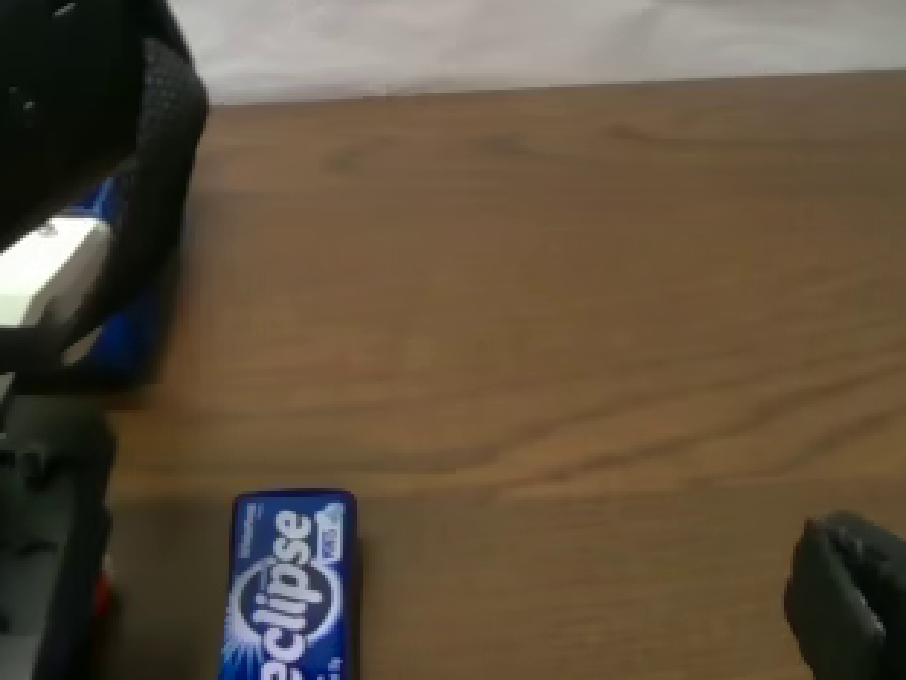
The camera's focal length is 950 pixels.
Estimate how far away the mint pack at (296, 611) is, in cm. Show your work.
True size ≈ 3.6 cm
Opposite edges: (227, 611), (355, 611)
Size in the image = 355 - 227 = 128 px
Depth = focal length * true size / size in the image = 950 * 3.6 / 128 = 26.7 cm
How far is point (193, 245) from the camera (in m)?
0.48
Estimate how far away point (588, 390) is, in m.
0.37
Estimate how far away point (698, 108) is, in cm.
59.1
